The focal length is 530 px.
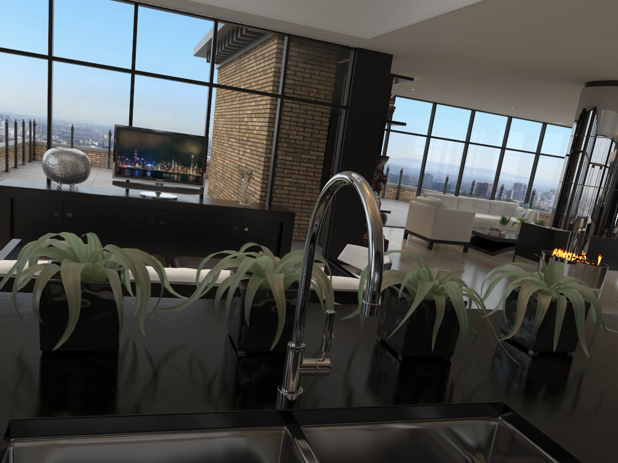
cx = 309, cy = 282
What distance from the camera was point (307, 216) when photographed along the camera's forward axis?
702 centimetres

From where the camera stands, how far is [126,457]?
33.8 inches

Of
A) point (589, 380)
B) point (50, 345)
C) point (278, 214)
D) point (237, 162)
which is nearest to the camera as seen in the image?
point (50, 345)

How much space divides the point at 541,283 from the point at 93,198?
4.98 m

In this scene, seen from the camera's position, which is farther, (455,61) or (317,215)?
(455,61)

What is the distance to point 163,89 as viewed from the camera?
6.06 meters

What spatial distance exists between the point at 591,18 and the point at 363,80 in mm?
2984

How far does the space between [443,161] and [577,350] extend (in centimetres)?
1099

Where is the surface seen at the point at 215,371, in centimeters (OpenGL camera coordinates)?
(-18, -17, -103)

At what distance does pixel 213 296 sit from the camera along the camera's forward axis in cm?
278

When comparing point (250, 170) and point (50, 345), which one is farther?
point (250, 170)

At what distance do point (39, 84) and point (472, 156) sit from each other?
916 cm

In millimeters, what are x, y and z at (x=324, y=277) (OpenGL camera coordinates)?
(32, 10, -1103)

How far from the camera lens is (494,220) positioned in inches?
454

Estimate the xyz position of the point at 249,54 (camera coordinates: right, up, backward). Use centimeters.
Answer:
(-70, 267, -624)

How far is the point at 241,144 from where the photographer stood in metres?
6.50

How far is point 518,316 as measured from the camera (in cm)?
132

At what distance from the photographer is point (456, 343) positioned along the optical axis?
1.39m

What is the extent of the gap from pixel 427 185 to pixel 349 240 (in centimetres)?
539

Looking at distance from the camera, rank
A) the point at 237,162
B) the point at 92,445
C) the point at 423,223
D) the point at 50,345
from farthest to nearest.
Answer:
1. the point at 423,223
2. the point at 237,162
3. the point at 50,345
4. the point at 92,445

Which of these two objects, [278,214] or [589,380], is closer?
[589,380]

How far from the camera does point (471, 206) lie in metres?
12.0

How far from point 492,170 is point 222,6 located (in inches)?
337
